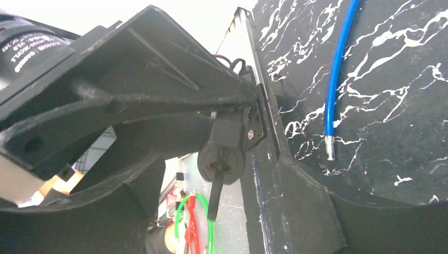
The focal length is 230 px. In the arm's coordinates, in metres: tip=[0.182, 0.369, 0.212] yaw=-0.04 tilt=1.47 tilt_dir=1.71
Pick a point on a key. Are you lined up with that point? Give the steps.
Key: at (221, 161)
Spot straight below the gripper: (384, 188)
Error right in the image ≈ 0.016 m (measured parallel to the ground, though from here the point appears left of the landing spot)
Error up in the image ≈ -0.009 m (measured parallel to the ground, though from here the point appears above the landing spot)
Image right, in the arm's axes = (cos(yaw), sin(yaw)) = (cos(-0.04), sin(-0.04)) = (0.999, -0.040)
Image up, in the arm's axes = (-sin(yaw), cos(yaw)) = (0.040, 0.999)
Move = error right × image right + error up × image up = 0.016 × (0.999, -0.040) + (-0.009) × (0.040, 0.999) = (0.016, -0.010) m
Target = tip + move = (0.182, 0.369) + (0.016, -0.010) = (0.198, 0.359) m
Distance to move = √(0.016² + (-0.010)²) = 0.019 m
Lined up (within 0.02 m)? 0.019 < 0.02, so yes
